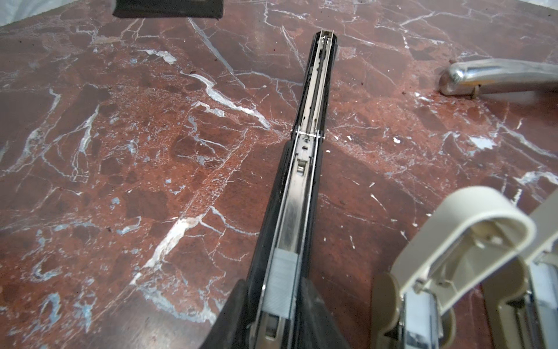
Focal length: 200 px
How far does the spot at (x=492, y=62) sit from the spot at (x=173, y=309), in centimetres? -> 32.7
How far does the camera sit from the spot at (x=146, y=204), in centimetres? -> 14.4
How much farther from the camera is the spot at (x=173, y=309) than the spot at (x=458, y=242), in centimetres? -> 2.9
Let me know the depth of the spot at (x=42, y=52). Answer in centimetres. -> 23.4
